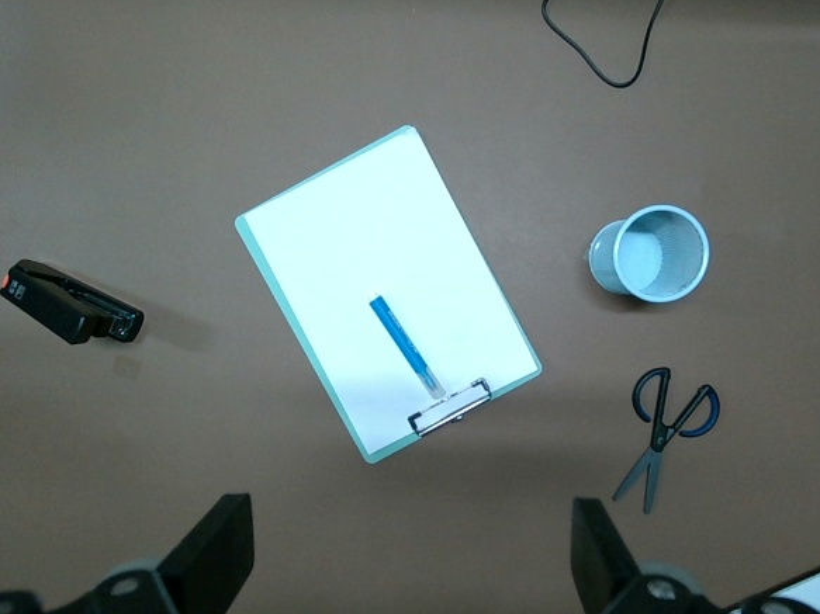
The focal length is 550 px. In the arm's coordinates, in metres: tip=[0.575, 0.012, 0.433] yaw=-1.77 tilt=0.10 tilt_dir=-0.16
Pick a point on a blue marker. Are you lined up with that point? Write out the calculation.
Blue marker: pixel (380, 305)
Where the gripper would land: (442, 364)
Error right in the picture ≈ -0.065 m
Error up in the picture ≈ 0.065 m
Picture right, in the arm's axes = (cos(yaw), sin(yaw)) = (cos(-1.77), sin(-1.77)) = (-0.198, -0.980)
Picture up, in the arm's axes = (-sin(yaw), cos(yaw)) = (0.980, -0.198)
Move = error right × picture right + error up × picture up = -0.065 × (-0.198, -0.980) + 0.065 × (0.980, -0.198) = (0.077, 0.051) m
Goal = tip + move = (0.575, 0.012) + (0.077, 0.051) = (0.652, 0.063) m
Length of the move = √(0.077² + 0.051²) = 0.092 m
Lined up (within 0.02 m)? 0.092 ≥ 0.02, so no
